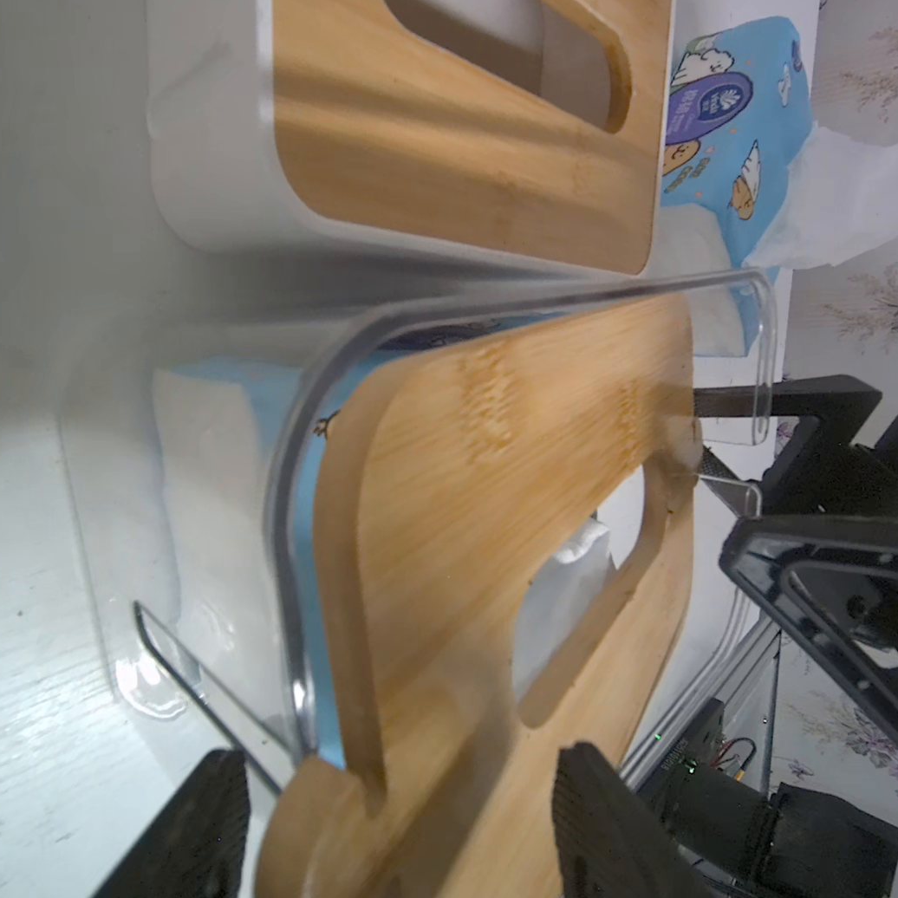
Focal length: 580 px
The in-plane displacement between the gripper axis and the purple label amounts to 15.2 centimeters right and 9.8 centimeters up.
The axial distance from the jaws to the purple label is 27.6 centimeters.
